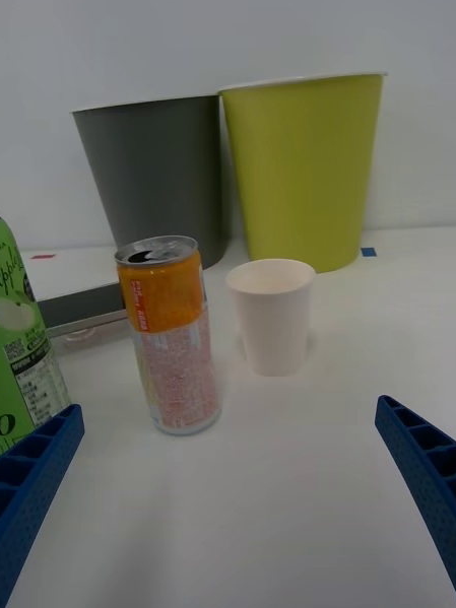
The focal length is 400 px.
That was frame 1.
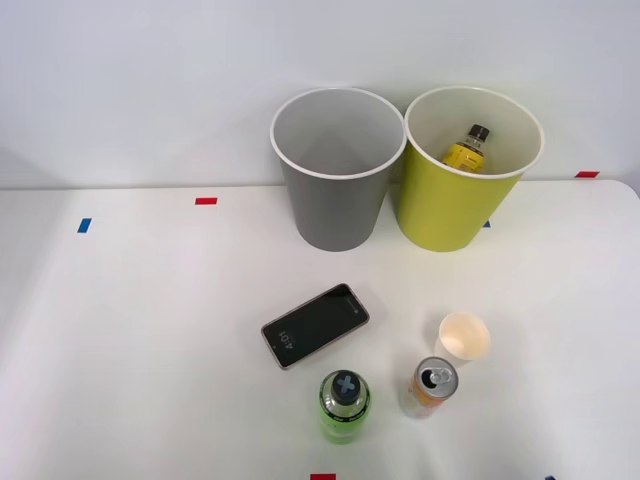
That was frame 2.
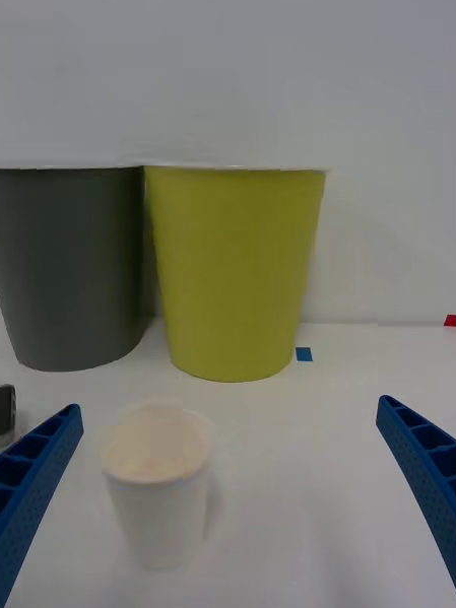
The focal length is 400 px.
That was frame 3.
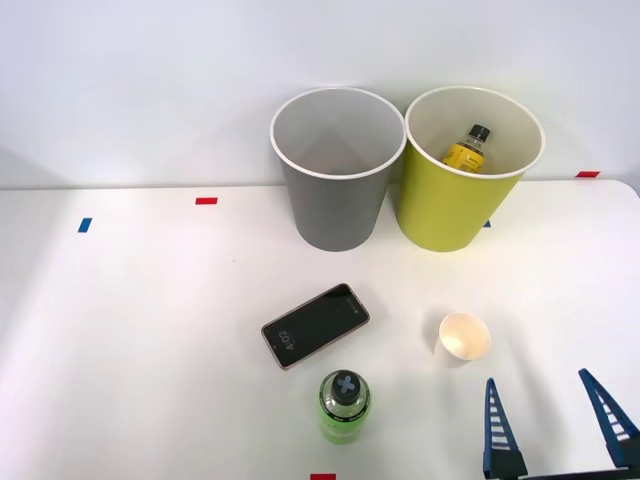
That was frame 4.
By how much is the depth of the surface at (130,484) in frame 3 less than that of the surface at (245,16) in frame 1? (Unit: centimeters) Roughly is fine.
34 cm
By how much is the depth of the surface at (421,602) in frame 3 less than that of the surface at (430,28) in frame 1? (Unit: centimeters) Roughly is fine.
28 cm
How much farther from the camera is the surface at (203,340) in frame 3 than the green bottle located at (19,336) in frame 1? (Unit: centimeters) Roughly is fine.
19 cm
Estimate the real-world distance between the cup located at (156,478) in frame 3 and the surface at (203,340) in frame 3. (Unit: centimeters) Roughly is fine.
Approximately 23 cm
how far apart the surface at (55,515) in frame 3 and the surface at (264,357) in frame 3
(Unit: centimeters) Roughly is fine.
Approximately 25 cm
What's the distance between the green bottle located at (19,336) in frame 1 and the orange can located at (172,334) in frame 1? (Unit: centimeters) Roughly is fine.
Approximately 9 cm
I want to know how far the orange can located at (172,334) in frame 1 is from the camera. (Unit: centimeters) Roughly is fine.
Approximately 25 cm
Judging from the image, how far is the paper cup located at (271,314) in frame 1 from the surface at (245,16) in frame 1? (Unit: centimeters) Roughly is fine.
Approximately 47 cm
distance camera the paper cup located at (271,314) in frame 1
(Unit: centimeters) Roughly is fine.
Approximately 30 cm
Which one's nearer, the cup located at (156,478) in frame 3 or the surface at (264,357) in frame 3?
The cup located at (156,478) in frame 3
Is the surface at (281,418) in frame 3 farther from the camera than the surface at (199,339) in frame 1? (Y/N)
Y
